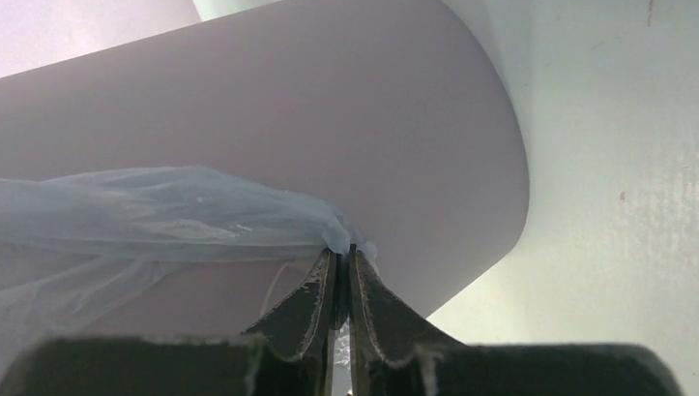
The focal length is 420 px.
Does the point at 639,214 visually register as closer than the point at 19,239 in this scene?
No

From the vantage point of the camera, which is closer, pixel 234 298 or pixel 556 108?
pixel 234 298

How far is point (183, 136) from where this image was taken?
13.3 centimetres

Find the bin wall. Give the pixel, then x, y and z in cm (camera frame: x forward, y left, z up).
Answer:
[320, 100], at (15.1, 1.0, 3.5)

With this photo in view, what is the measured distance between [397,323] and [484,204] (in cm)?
11.7

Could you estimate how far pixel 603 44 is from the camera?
13.5 centimetres

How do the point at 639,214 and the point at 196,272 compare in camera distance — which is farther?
the point at 639,214

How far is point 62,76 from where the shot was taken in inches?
5.41

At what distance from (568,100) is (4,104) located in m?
0.19

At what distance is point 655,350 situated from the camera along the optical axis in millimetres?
175

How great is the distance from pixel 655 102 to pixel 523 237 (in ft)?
0.34

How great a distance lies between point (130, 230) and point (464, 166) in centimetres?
12.6

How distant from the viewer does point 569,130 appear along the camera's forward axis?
0.16 m

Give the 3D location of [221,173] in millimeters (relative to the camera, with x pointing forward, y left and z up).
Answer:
(132, 40, 8)

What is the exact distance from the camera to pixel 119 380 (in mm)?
30

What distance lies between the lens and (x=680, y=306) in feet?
0.51

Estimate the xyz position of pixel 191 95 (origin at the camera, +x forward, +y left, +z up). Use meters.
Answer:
(0.139, 0.052, 0.034)

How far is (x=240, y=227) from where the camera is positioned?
0.13 metres

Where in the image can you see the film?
[127, 216]
